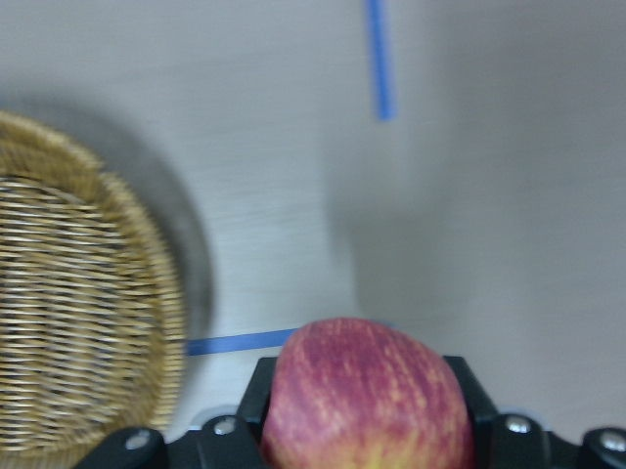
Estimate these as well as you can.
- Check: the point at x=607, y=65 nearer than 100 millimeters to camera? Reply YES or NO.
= NO
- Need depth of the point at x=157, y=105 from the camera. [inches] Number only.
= 10.4
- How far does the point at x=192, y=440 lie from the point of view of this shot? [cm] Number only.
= 10.9
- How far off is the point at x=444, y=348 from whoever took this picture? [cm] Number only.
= 27.1
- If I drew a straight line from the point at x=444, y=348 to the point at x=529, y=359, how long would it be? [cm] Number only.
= 5.0
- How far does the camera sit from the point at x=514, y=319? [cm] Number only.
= 26.6
